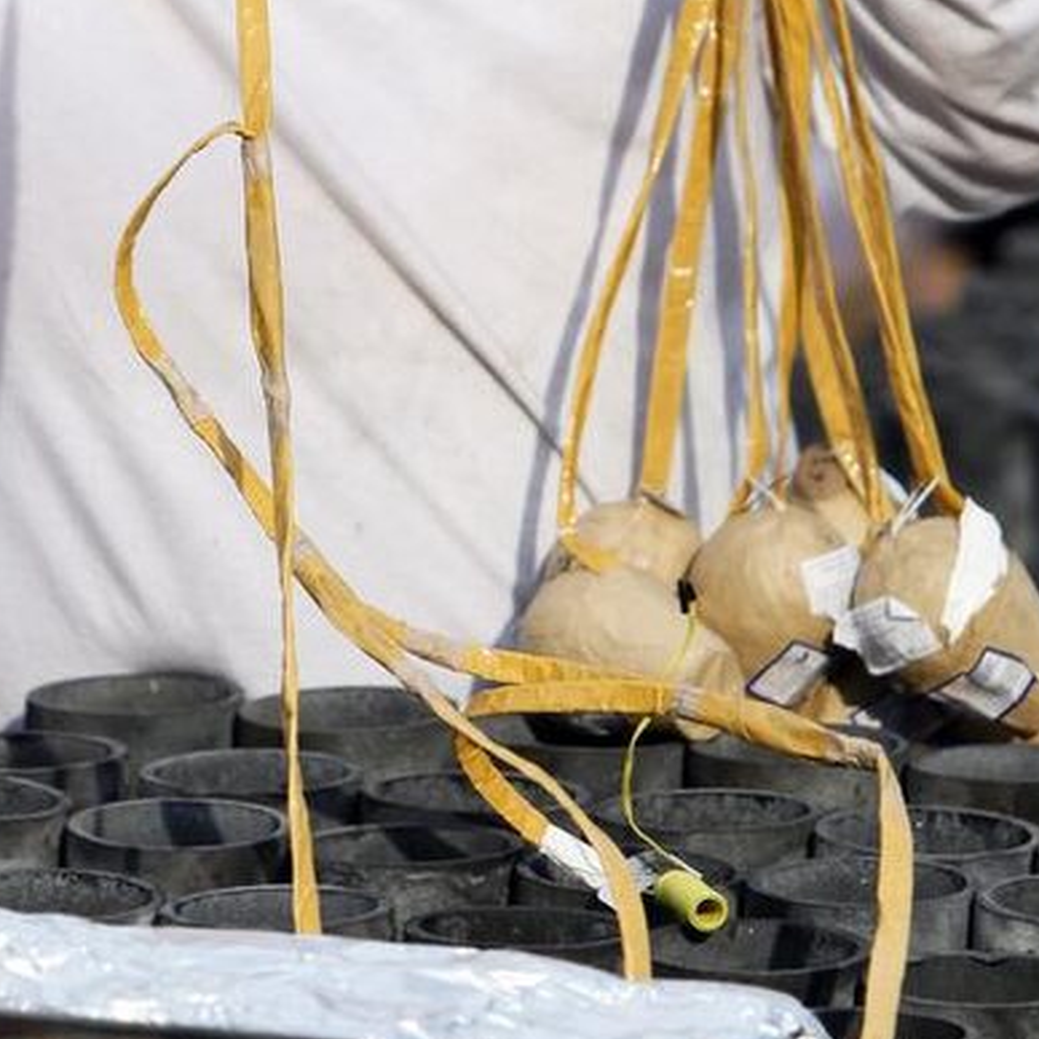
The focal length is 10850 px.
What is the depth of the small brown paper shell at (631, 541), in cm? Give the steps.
Edges: (564, 534), (695, 558)
Physical size ≈ 7.4 cm
Apparent size = sqrt((695 - 564)^2 + (558 - 534)^2) = 133 px
Depth = focal length * physical size / apparent size = 10850 * 7.4 / 133 = 603.7 cm
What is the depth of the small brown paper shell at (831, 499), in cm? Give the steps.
Edges: (797, 458), (871, 534)
Physical size ≈ 5.9 cm
Apparent size = sqrt((871 - 797)^2 + (534 - 458)^2) = 106 px
Depth = focal length * physical size / apparent size = 10850 * 5.9 / 106 = 603.9 cm
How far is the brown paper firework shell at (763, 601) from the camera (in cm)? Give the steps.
Edges: (799, 503), (746, 695)
Physical size ≈ 10.9 cm
Apparent size = sqrt((799 - 746)^2 + (695 - 503)^2) = 199 px
Depth = focal length * physical size / apparent size = 10850 * 10.9 / 199 = 594.3 cm
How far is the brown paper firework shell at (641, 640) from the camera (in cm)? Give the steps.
Edges: (515, 629), (738, 673)
Physical size ≈ 12.5 cm
Apparent size = sqrt((738 - 515)^2 + (673 - 629)^2) = 227 px
Depth = focal length * physical size / apparent size = 10850 * 12.5 / 227 = 597.5 cm
